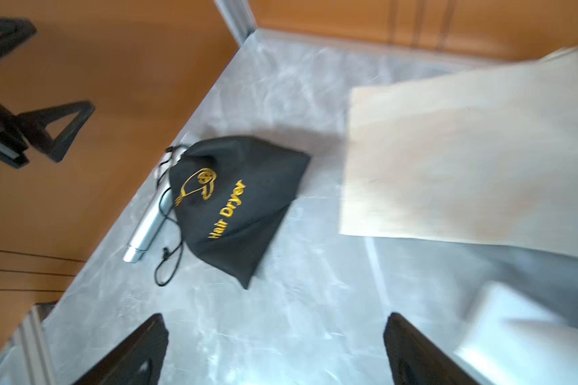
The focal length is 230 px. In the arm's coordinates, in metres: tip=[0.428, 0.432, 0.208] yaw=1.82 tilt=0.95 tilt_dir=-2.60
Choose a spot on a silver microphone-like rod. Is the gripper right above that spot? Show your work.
Silver microphone-like rod: pixel (151, 221)
Going straight down, the gripper lands at: (338, 315)
Gap right in the picture ≈ -0.294 m
Gap up in the picture ≈ 0.131 m
Picture right, in the arm's axes = (cos(yaw), sin(yaw)) = (cos(1.82), sin(1.82)) = (-0.247, 0.969)
Picture up, in the arm's axes = (-sin(yaw), cos(yaw)) = (-0.969, -0.247)
Move = gap right × picture right + gap up × picture up = -0.294 × (-0.247, 0.969) + 0.131 × (-0.969, -0.247) = (-0.054, -0.317) m
Goal = tip + move = (0.428, 0.432) + (-0.054, -0.317) = (0.374, 0.115) m
Distance to move = √((-0.054)² + (-0.317)²) = 0.322 m
Lined up (within 0.02 m)? 0.322 ≥ 0.02, so no
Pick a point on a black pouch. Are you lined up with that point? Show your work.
Black pouch: pixel (236, 177)
Going straight down, the gripper lands at: (338, 315)
Gap right in the picture ≈ -0.098 m
Gap up in the picture ≈ 0.144 m
Picture right, in the arm's axes = (cos(yaw), sin(yaw)) = (cos(1.82), sin(1.82)) = (-0.247, 0.969)
Picture up, in the arm's axes = (-sin(yaw), cos(yaw)) = (-0.969, -0.247)
Move = gap right × picture right + gap up × picture up = -0.098 × (-0.247, 0.969) + 0.144 × (-0.969, -0.247) = (-0.115, -0.131) m
Goal = tip + move = (0.428, 0.432) + (-0.115, -0.131) = (0.313, 0.301) m
Distance to move = √((-0.115)² + (-0.131)²) = 0.174 m
Lined up (within 0.02 m)? 0.174 ≥ 0.02, so no
